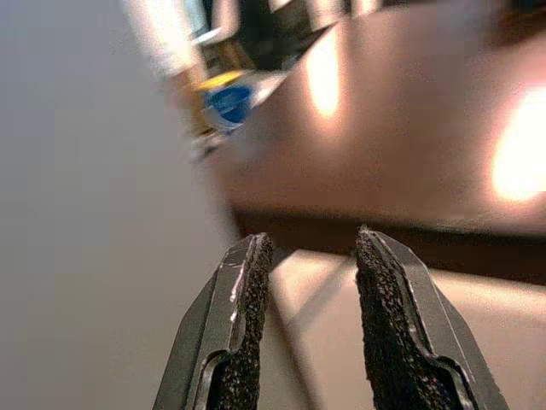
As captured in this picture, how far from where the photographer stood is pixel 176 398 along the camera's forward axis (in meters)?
0.063

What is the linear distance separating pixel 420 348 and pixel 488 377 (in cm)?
1.3

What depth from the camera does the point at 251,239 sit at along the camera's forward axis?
105 mm

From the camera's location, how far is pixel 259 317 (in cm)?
8.9

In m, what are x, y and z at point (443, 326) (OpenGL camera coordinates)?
(0.034, -0.024, -0.070)

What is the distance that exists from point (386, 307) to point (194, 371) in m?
0.042

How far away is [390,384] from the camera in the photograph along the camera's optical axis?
76mm

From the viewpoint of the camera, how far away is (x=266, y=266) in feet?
0.336

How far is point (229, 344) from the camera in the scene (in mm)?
68

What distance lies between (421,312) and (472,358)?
0.012m

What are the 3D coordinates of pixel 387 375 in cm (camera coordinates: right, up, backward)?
(2.5, -3.7, -7.7)

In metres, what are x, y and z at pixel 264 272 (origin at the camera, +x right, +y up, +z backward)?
(-0.003, -0.019, -0.098)

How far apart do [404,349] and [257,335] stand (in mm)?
34

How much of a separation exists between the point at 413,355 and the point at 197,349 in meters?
0.041

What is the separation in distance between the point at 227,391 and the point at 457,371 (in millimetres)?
42

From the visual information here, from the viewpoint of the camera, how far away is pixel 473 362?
0.214ft

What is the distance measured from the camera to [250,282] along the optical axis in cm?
8.6

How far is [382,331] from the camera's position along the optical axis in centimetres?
8.0
